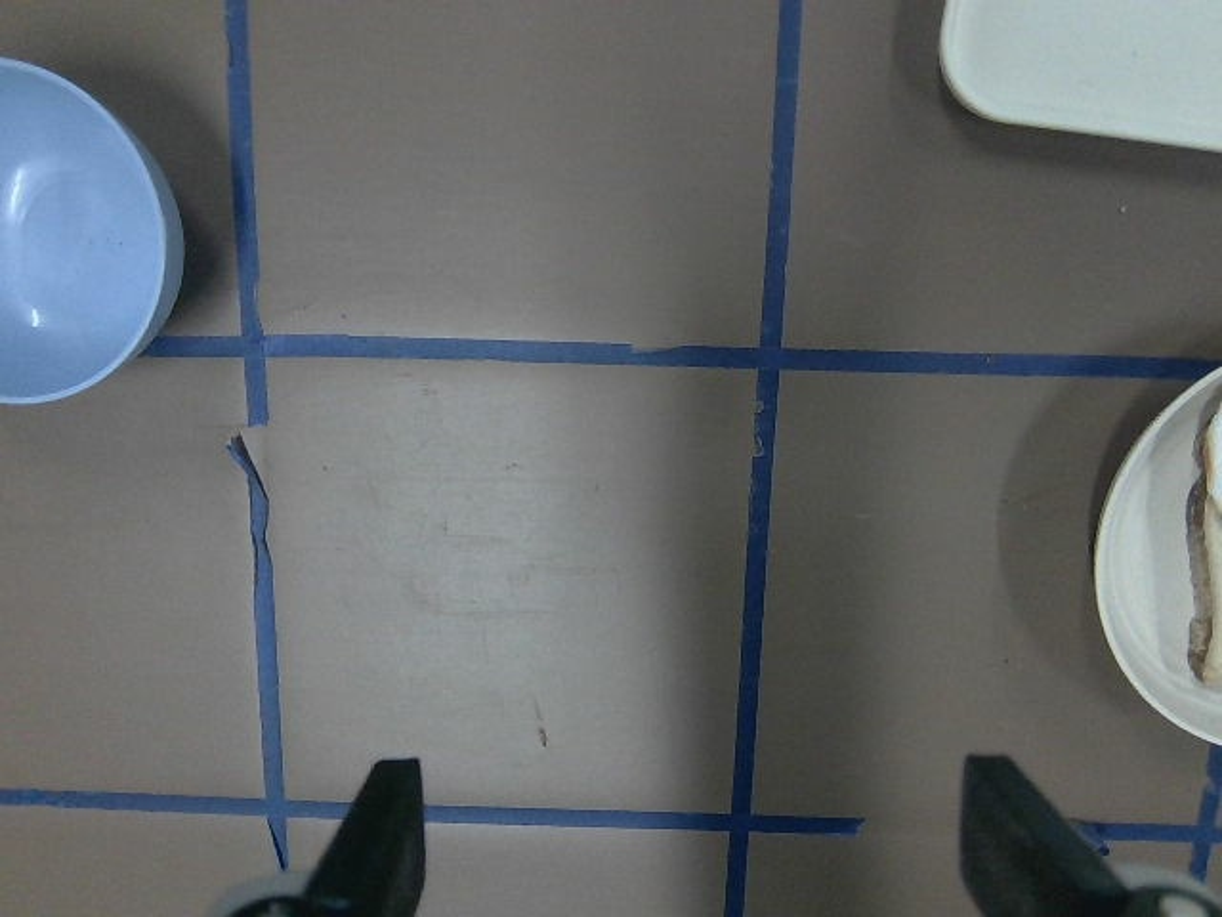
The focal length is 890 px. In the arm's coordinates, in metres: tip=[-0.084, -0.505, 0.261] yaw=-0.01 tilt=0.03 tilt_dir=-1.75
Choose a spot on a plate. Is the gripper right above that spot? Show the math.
Plate: pixel (1142, 574)
Where the gripper would land: (648, 498)
Gap right in the picture ~ 0.238 m
Gap up in the picture ~ -0.041 m
Picture right, in the arm's axes = (cos(yaw), sin(yaw)) = (cos(-0.01), sin(-0.01)) = (1.000, -0.010)
Picture up, in the arm's axes = (-sin(yaw), cos(yaw)) = (0.010, 1.000)
Move = gap right * picture right + gap up * picture up = 0.238 * (1.000, -0.010) + (-0.041) * (0.010, 1.000) = (0.238, -0.043) m
Goal = tip + move = (-0.084, -0.505) + (0.238, -0.043) = (0.154, -0.548) m
Length of the move = sqrt(0.238**2 + (-0.043)**2) = 0.242 m
Lined up (within 0.02 m)? 0.242 >= 0.02, so no
